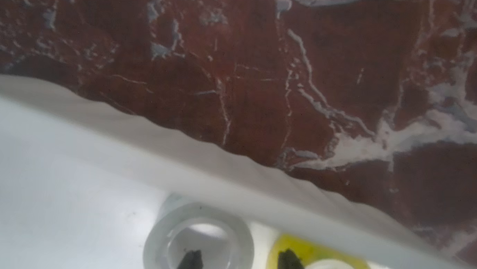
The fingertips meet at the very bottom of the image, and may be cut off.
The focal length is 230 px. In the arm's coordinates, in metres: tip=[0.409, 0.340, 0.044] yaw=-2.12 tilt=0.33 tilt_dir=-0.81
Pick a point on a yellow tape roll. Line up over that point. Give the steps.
Yellow tape roll: pixel (310, 253)
Where the gripper would land: (236, 228)
Gap right in the image ~ 0.033 m
Gap up in the image ~ -0.004 m
Image right, in the arm's axes = (cos(yaw), sin(yaw)) = (cos(-2.12), sin(-2.12)) = (-0.522, -0.853)
Image up, in the arm's axes = (-sin(yaw), cos(yaw)) = (0.853, -0.522)
Move = gap right * image right + gap up * image up = 0.033 * (-0.522, -0.853) + (-0.004) * (0.853, -0.522) = (-0.021, -0.026) m
Goal = tip + move = (0.409, 0.340) + (-0.021, -0.026) = (0.388, 0.314) m
Distance to move = sqrt((-0.021)**2 + (-0.026)**2) = 0.033 m
Lined up before the move (within 0.02 m)? 0.033 >= 0.02, so no
